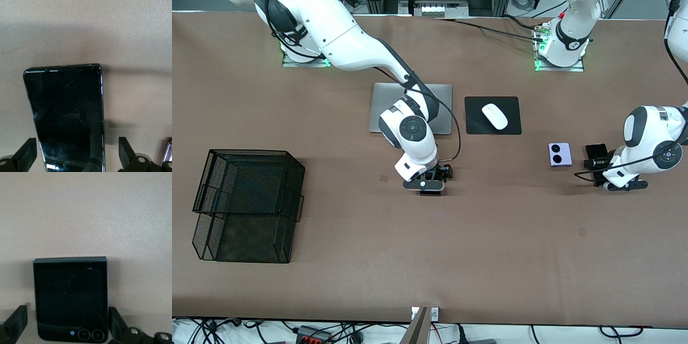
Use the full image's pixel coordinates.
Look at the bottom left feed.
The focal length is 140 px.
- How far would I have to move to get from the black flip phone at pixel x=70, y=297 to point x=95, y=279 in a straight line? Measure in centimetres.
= 2.9
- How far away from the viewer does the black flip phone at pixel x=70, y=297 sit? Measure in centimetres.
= 13.1
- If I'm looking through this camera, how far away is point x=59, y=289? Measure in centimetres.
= 13.1
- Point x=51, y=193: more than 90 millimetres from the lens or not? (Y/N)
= Y
